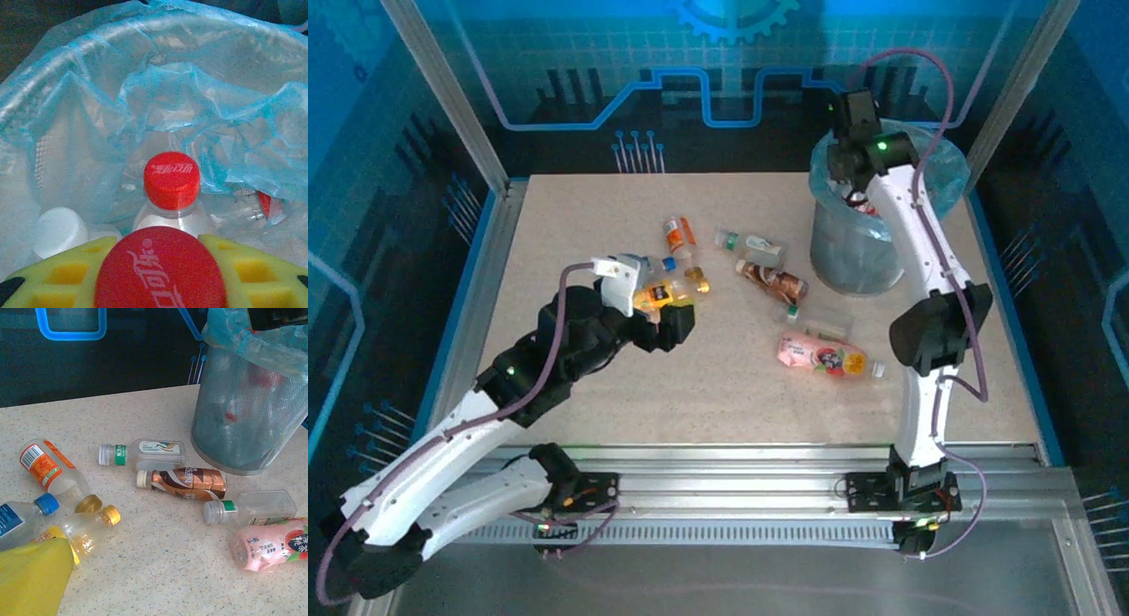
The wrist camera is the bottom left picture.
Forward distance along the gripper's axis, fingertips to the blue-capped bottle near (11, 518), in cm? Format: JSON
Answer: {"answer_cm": 18.5}
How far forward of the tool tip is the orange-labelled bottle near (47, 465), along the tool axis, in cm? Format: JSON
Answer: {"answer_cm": 27.5}
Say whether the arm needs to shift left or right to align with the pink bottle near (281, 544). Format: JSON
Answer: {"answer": "right"}
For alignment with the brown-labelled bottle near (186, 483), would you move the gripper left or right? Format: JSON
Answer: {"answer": "left"}
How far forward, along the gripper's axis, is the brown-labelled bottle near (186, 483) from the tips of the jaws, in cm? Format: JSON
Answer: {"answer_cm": 31.3}
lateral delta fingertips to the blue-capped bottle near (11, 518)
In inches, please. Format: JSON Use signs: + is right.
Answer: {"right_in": -9.5}
